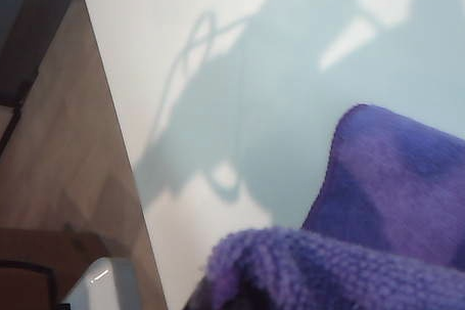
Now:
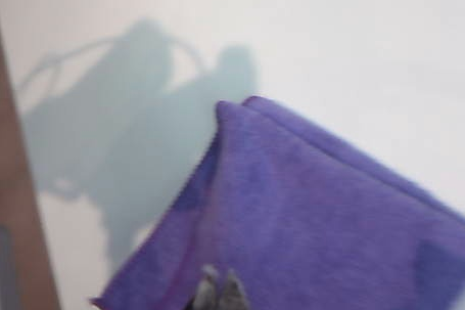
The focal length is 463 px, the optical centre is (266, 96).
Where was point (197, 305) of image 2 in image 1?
on the gripper
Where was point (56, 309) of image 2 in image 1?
out of view
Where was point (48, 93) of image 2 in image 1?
[150, 123]
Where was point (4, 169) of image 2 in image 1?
hidden
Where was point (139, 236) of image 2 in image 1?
hidden
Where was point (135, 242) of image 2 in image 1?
hidden
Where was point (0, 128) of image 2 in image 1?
hidden
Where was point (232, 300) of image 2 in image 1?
on the gripper
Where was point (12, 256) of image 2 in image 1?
[137, 295]
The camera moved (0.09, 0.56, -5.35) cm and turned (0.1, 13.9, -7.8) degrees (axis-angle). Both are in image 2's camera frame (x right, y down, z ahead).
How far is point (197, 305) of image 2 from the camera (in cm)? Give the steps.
Match in image 1: it moves with the camera, so can't triangulate
Estimated depth ≈ 8.5 cm
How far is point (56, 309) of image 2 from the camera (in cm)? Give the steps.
Match in image 1: out of view, so can't triangulate
Estimated depth ≈ 33.3 cm
